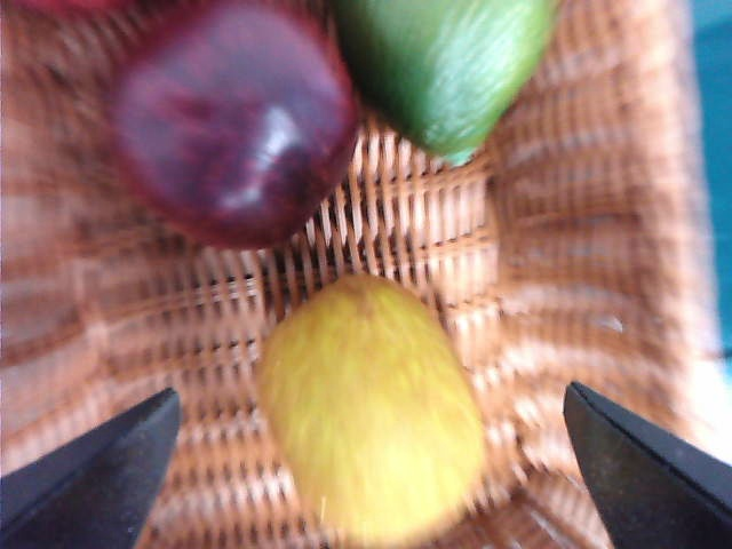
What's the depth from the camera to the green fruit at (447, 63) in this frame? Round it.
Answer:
0.12 meters.
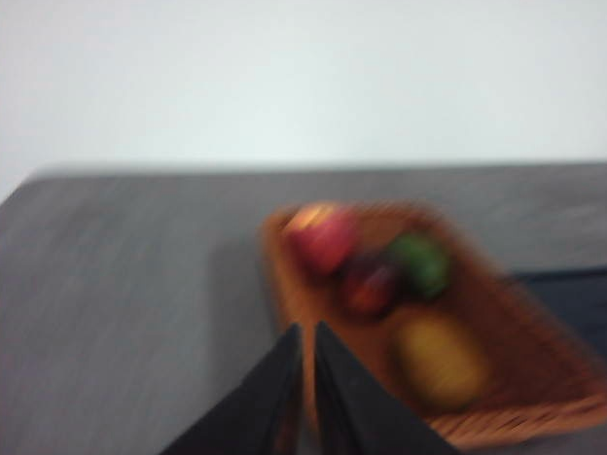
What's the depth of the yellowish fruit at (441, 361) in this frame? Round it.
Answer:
0.30 meters.
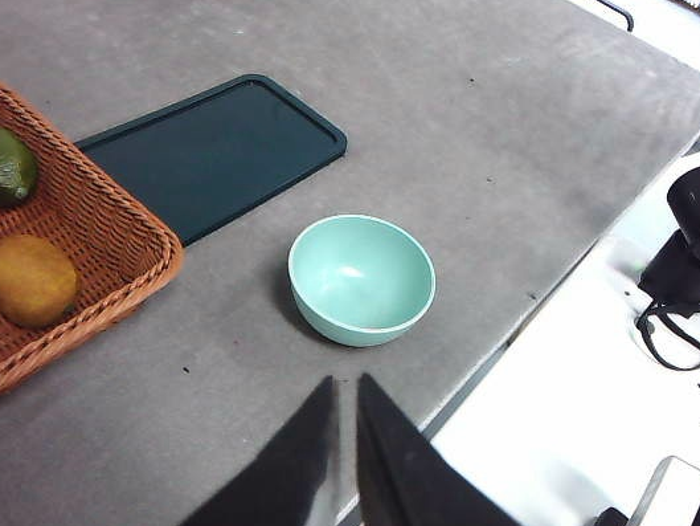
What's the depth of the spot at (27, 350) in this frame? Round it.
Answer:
0.38 meters.
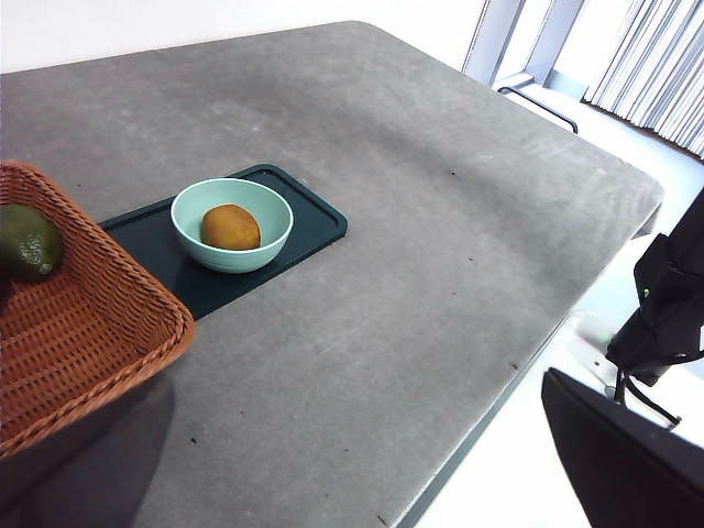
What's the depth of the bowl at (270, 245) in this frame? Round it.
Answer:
0.50 meters.
